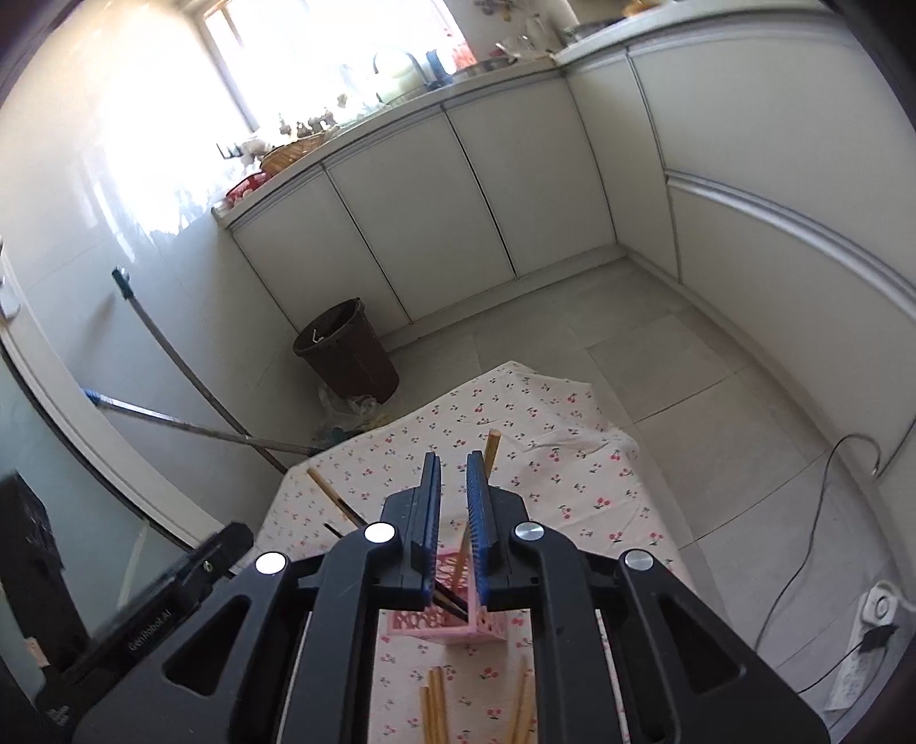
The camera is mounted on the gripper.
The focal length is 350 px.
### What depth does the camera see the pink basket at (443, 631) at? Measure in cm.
21.5

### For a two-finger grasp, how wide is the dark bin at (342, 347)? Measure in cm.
21.5

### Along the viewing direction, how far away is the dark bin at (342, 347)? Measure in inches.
37.9

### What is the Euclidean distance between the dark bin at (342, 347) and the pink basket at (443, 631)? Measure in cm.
85.3

